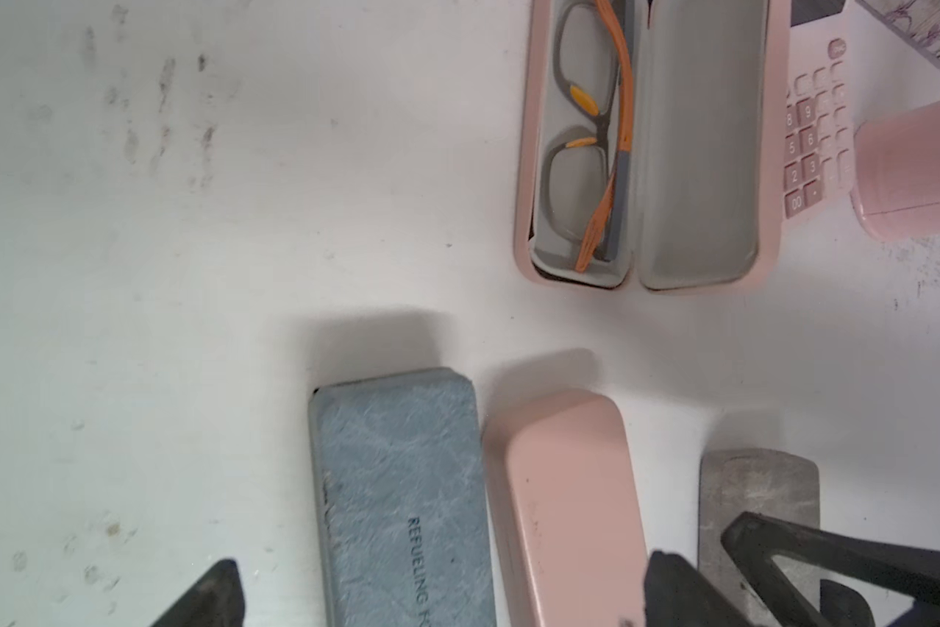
The horizontal and vertical correction to target the open pink case at <646, 110> is 0.104 m right and 0.053 m up.
The hand-frame displacement from the fingertips to the calculator at <816, 118> is 0.244 m right, 0.041 m up and 0.287 m forward.
The approach depth from the fingertips to the open pink case at <646, 110> is about 0.223 m.
